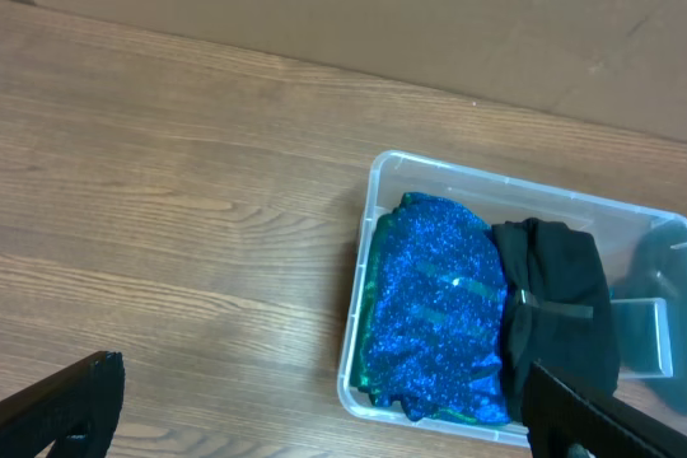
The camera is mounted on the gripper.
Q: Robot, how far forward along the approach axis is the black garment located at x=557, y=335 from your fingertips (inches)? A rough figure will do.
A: 10 in
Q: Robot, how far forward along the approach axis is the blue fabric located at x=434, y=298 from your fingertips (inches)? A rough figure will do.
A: 11 in
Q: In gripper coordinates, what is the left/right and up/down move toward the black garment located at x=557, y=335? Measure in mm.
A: 242 mm to the right, 209 mm down
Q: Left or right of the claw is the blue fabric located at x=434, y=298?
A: Right
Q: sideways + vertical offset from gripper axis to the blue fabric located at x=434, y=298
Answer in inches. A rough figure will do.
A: 5 in to the right, 7 in down
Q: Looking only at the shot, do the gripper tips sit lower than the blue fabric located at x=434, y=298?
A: Yes
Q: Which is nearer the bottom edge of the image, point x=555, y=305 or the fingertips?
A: The fingertips
